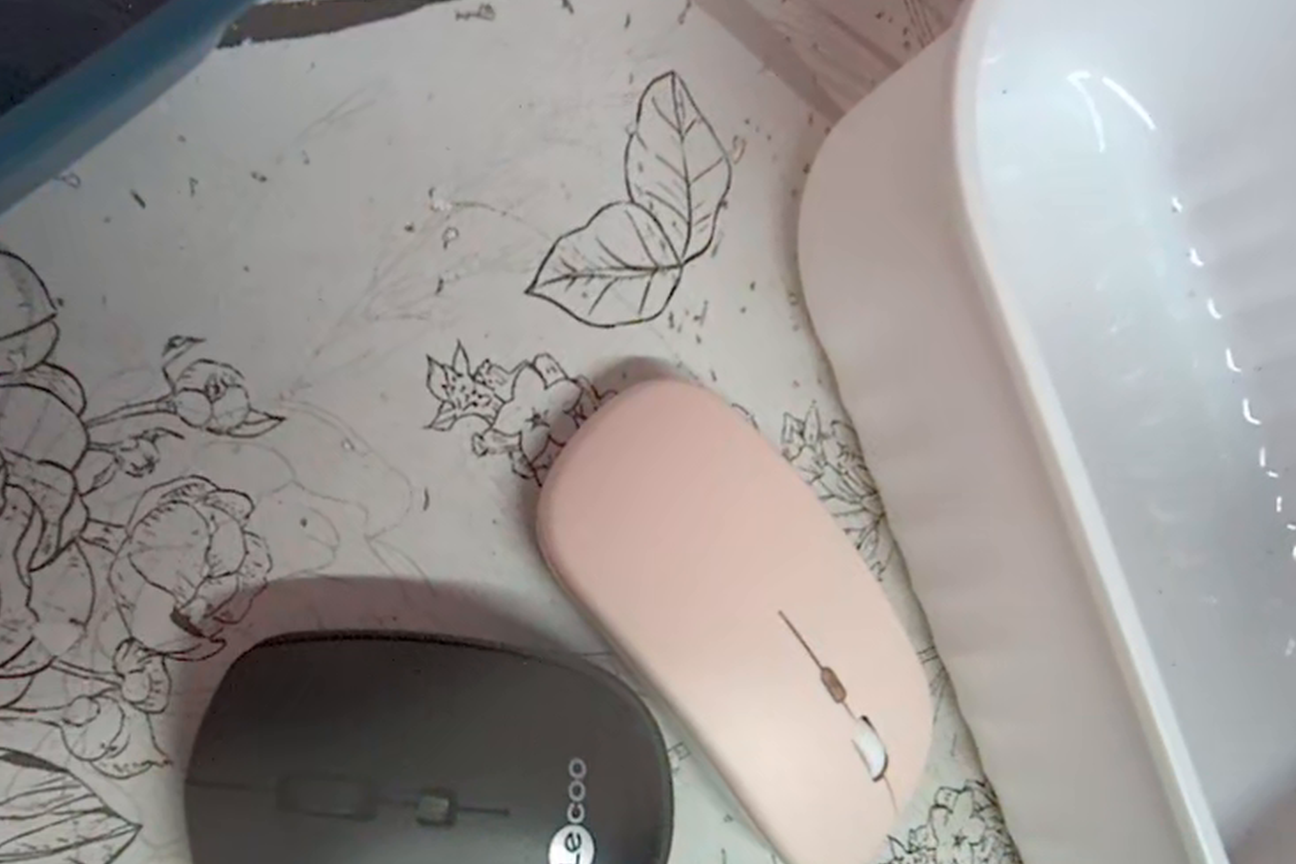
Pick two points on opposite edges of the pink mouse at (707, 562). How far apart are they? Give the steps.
Physical span ≈ 10.8 cm
Opposite edges: (591, 418), (904, 808)
Apparent span = sqrt((904 - 591)^2 + (808 - 418)^2) = 500 px
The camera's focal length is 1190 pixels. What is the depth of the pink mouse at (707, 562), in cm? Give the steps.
Distance = focal length * physical span / apparent span = 1190 * 10.8 / 500 = 25.7 cm
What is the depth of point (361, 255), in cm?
24.4
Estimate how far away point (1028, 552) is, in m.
0.253
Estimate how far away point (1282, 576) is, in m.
0.347
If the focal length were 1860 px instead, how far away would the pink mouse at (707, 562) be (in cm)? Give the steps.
Distance = focal length * physical span / apparent span = 1860 * 10.8 / 500 = 40.2 cm
